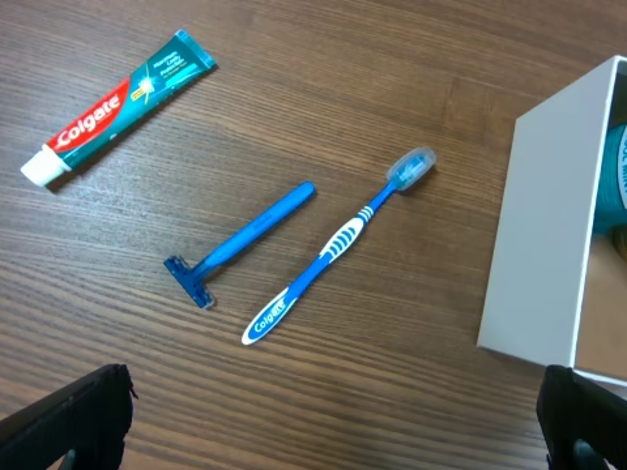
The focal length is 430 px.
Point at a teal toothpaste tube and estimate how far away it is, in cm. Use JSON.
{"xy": [182, 60], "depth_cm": 29.5}
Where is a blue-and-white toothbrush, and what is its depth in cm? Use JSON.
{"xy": [417, 162], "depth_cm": 30.4}
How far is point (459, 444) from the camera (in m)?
0.306
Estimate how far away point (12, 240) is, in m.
0.273
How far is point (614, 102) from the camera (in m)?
0.282
